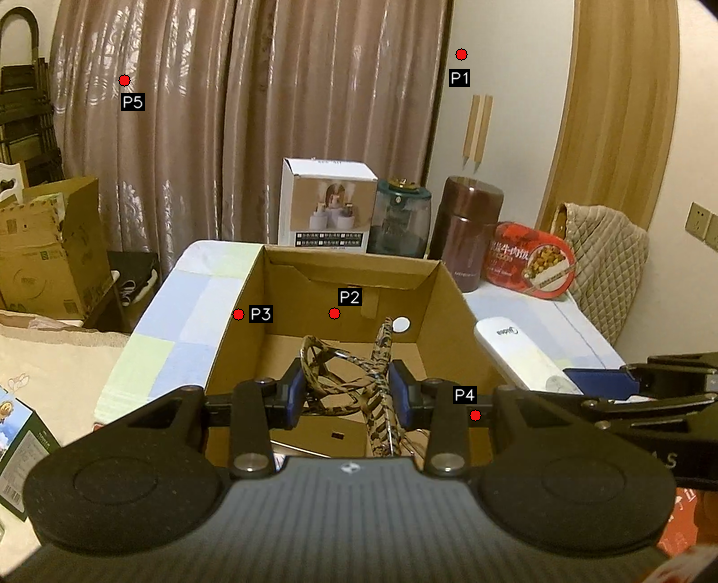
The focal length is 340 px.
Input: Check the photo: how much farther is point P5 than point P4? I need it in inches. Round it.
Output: Close to 36 inches.
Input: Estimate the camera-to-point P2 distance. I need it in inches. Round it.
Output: 16 inches.
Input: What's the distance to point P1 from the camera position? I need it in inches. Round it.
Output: Approximately 40 inches.
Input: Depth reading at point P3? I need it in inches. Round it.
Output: 11 inches, roughly.
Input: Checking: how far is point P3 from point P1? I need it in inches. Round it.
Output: Close to 50 inches.
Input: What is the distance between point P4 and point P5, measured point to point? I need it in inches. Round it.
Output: Straight line: 65 inches.
